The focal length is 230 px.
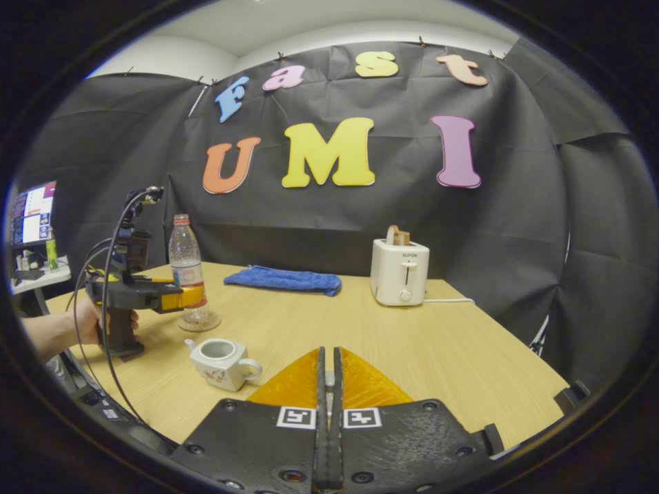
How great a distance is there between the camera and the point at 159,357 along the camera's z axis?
9.21 inches

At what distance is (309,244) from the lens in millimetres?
856

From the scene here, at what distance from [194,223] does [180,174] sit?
41.8cm

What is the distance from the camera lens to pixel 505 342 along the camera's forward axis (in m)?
0.30

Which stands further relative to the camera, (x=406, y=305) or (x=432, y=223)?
(x=432, y=223)

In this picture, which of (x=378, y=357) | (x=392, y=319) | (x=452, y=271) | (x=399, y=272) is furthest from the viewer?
(x=452, y=271)

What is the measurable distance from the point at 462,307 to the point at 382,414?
578 mm

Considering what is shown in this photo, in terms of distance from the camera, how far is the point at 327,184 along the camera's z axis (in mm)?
813

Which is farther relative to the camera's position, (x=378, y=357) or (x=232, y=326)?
(x=232, y=326)

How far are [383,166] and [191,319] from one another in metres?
0.76

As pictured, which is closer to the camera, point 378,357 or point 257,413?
point 257,413

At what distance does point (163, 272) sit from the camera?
75.1cm

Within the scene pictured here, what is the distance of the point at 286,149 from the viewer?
34.34 inches

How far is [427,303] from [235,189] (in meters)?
0.95

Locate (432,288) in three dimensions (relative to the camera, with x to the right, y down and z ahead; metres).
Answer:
(0.342, 0.147, 0.678)

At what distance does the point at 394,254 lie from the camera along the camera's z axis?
520 mm

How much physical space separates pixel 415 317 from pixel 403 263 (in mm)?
145

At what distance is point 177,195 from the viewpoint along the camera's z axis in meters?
1.10

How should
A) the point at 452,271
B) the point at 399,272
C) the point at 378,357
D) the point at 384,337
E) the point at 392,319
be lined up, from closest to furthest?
the point at 378,357 → the point at 384,337 → the point at 392,319 → the point at 399,272 → the point at 452,271

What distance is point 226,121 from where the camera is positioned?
1.02m

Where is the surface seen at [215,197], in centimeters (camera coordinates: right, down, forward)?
(-56.2, -29.2, 100.6)

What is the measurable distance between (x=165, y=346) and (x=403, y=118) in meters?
1.02

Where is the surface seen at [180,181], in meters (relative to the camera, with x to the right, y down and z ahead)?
(-0.887, -0.476, 1.095)
